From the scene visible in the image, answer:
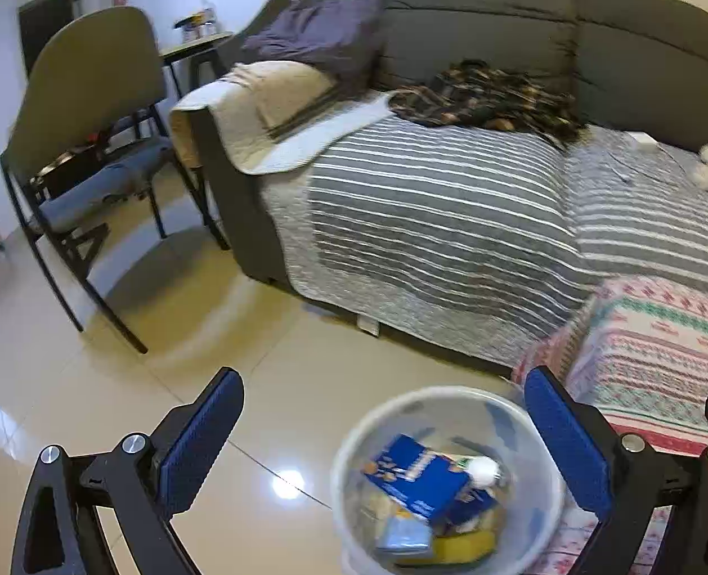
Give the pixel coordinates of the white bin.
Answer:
(353, 482)

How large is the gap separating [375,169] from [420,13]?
0.627 meters

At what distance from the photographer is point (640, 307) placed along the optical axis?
0.949 feet

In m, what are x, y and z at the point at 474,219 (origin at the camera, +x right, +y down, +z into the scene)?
(0.159, -0.090, 0.434)

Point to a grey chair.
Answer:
[88,94]

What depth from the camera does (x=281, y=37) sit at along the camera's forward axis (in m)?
0.689

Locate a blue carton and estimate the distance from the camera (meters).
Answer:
(415, 476), 0.275 meters

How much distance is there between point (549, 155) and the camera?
19.43 inches

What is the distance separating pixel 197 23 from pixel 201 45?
207 mm

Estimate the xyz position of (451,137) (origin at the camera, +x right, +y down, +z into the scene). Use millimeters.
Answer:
(158, -249, 523)

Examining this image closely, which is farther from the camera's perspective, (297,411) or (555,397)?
(297,411)

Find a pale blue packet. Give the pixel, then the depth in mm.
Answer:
(403, 535), 241 mm

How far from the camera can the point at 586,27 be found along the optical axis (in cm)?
52.3

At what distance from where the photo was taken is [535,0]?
1.841 feet

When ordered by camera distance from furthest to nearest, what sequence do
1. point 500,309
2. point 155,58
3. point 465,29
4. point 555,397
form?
point 465,29 > point 155,58 > point 500,309 > point 555,397

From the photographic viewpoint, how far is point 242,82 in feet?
1.864

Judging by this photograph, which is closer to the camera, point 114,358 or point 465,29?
point 465,29

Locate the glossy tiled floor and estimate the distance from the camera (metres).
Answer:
(105, 386), 0.726 metres

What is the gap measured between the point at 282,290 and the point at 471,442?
0.655 m

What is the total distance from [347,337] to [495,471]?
486 mm

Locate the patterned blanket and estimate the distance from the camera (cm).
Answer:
[668,347], 24.6 cm

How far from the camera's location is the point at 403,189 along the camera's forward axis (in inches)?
18.87

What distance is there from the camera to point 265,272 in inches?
33.75
